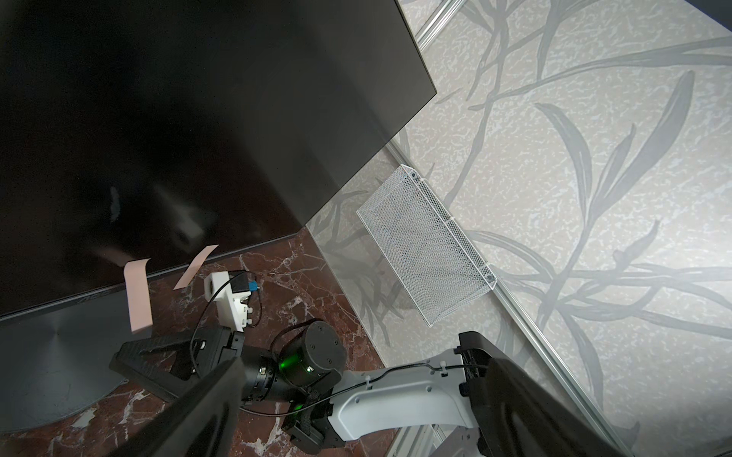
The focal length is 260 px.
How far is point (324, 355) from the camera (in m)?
0.30
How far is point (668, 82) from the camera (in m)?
0.49
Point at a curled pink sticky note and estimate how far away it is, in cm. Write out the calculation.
Location: (199, 259)
Edge pixels: (177, 289), (211, 245)
Size in pixels = √((211 − 177)² + (289 − 245)²) = 56 px
Actual size ≈ 7.6 cm
Depth = focal length × actual size ÷ size in pixels = 260 × 7.6 ÷ 56 = 35.3 cm
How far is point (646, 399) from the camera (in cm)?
52.6
